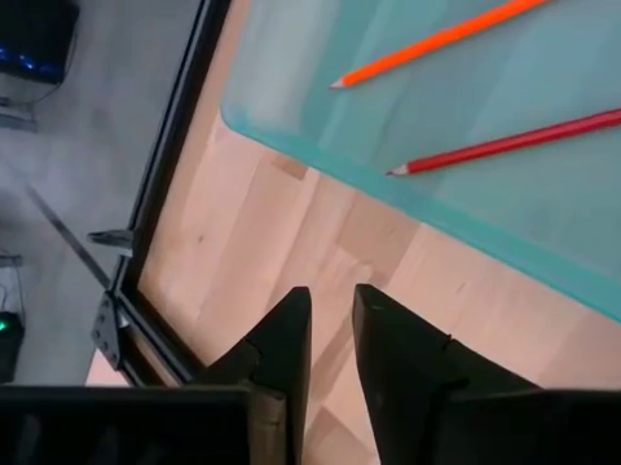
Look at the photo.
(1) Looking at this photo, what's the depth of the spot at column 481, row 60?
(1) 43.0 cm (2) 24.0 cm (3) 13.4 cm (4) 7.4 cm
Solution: (2) 24.0 cm
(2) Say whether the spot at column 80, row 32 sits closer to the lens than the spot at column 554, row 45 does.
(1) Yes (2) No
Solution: (2) No
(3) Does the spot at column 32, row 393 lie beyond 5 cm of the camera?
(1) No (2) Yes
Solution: (1) No
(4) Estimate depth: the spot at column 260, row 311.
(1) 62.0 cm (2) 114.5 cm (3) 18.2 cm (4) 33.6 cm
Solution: (4) 33.6 cm
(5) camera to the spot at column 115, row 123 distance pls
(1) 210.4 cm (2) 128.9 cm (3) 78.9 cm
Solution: (1) 210.4 cm
